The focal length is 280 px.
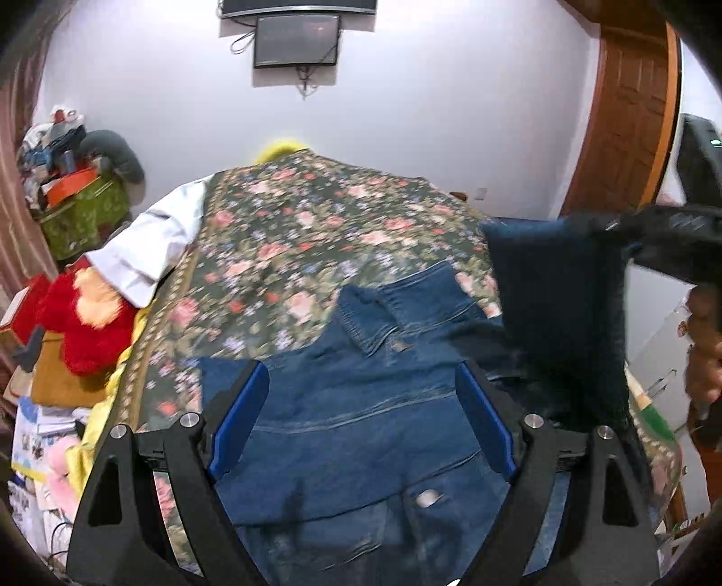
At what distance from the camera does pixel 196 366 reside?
1.025 feet

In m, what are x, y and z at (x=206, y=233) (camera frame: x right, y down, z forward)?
(-0.335, -0.123, 0.524)

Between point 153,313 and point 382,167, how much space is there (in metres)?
1.44

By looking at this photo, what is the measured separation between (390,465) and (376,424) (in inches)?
2.00

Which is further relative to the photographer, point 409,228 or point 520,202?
point 520,202

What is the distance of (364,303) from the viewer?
0.39m

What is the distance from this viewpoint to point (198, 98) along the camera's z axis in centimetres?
96.4

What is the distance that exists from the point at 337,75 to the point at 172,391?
1.46m

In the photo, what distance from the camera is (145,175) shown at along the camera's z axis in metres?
1.12

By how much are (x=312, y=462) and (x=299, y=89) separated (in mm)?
1480

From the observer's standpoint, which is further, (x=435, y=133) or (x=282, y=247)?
(x=435, y=133)

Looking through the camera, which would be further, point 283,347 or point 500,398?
point 283,347

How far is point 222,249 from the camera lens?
19.46 inches

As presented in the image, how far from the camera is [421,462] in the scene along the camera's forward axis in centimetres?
23.2

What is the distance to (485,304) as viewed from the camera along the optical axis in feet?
1.37

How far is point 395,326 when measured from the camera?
373mm

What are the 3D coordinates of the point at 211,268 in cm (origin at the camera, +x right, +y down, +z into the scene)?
(-28.1, -4.0, 46.3)

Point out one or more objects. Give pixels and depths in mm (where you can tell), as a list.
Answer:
- blue denim jacket [370, 405]: 294 mm
- floral cover [307, 235]: 579 mm
- wooden door [627, 112]
- white cloth [149, 243]: 467 mm
- sleeve [560, 307]
- red plush toy [90, 325]
